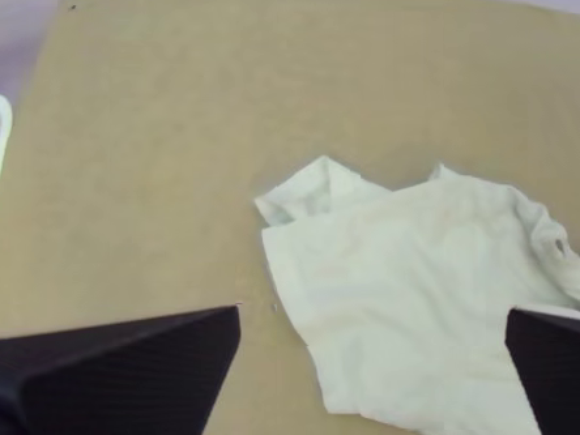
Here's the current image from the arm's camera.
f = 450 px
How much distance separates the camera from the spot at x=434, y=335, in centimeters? 33.1
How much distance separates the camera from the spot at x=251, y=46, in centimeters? 42.6
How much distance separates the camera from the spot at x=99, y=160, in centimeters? 38.7
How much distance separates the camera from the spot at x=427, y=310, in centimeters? 33.8
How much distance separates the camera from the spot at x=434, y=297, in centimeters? 34.1
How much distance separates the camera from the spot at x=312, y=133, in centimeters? 39.3
